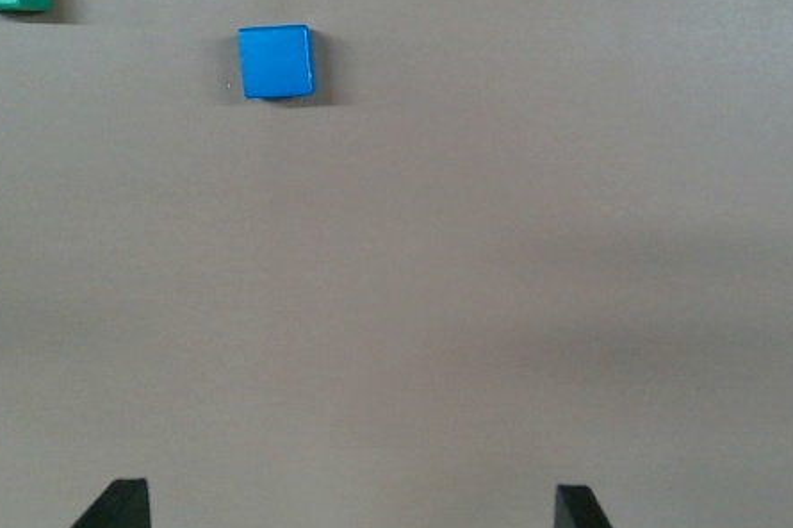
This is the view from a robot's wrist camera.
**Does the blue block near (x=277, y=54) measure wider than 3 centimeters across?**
Yes.

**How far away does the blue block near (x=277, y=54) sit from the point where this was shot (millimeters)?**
Approx. 491 millimeters.

